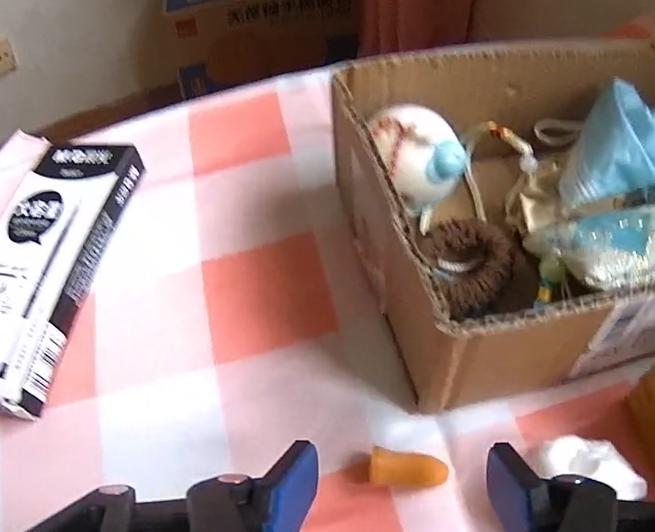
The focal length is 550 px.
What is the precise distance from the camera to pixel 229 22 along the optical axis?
0.84 meters

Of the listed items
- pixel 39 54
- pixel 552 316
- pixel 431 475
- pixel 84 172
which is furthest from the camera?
pixel 39 54

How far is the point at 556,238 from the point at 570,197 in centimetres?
2.1

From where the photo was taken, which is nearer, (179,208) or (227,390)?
(227,390)

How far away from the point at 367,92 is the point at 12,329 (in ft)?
0.63

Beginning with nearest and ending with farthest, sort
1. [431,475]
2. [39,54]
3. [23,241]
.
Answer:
[431,475] → [23,241] → [39,54]

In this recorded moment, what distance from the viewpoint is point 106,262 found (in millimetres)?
264

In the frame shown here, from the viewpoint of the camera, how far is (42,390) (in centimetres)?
21.8

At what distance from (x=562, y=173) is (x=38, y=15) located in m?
1.10

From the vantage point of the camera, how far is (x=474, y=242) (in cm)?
22.1

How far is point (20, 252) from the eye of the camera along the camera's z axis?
246 mm

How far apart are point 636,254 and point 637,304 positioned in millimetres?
27

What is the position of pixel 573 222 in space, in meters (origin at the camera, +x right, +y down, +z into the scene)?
(0.096, -0.019, 0.199)

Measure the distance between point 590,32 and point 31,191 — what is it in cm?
55.5

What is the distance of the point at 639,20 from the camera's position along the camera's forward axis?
0.41 m

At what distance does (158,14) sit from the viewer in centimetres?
100.0

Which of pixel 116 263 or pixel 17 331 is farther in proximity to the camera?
pixel 116 263

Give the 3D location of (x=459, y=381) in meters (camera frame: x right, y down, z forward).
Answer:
(0.043, 0.037, 0.172)

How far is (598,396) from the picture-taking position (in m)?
0.20

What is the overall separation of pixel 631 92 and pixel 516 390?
0.14 m

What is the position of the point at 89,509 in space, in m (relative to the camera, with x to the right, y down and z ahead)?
(-0.046, 0.043, 0.088)

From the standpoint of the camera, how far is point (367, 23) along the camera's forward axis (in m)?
0.84

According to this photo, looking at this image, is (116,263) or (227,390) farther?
(116,263)
